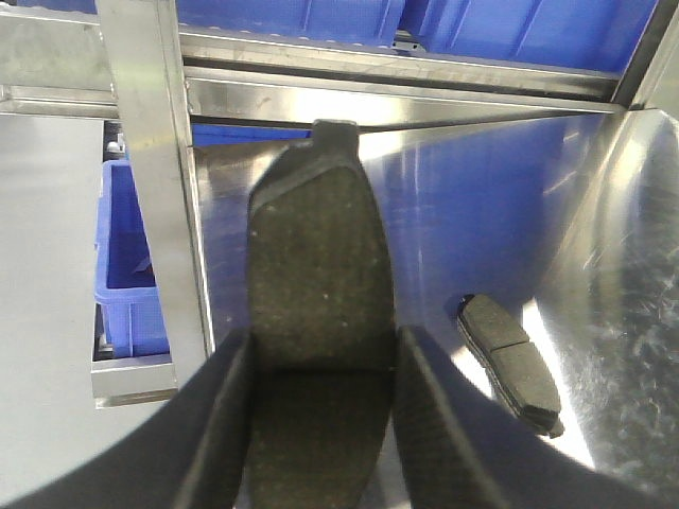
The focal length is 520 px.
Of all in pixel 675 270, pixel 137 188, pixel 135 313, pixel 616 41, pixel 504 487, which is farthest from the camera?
pixel 135 313

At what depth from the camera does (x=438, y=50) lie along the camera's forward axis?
666mm

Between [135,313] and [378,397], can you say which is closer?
[378,397]

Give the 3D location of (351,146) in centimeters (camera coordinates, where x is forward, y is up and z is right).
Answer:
(11.0, 1.8, 0.5)

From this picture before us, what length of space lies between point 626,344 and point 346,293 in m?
0.357

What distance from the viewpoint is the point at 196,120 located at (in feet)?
1.777

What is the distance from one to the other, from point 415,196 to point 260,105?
0.186 meters

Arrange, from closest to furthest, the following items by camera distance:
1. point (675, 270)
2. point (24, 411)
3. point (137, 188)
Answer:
point (675, 270) → point (137, 188) → point (24, 411)

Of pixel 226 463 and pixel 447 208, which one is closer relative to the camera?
pixel 226 463

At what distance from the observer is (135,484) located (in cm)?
6.2

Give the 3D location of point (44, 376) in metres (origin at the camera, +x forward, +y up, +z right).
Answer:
(1.214, -0.335, -0.650)

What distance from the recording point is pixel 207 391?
0.288 ft

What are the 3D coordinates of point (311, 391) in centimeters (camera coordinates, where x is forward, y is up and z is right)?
(11.3, -3.5, -0.3)

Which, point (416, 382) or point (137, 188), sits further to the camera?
point (137, 188)

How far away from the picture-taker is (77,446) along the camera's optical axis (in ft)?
3.586

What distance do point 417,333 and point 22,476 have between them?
120.0 cm

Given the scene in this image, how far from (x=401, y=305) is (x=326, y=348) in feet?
0.953

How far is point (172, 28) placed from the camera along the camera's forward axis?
45.8 cm

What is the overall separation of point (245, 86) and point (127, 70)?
11.1cm

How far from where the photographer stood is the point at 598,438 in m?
0.328

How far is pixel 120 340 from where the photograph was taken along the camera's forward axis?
881mm

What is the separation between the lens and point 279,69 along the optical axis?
0.573 m

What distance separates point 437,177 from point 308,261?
17.54 inches
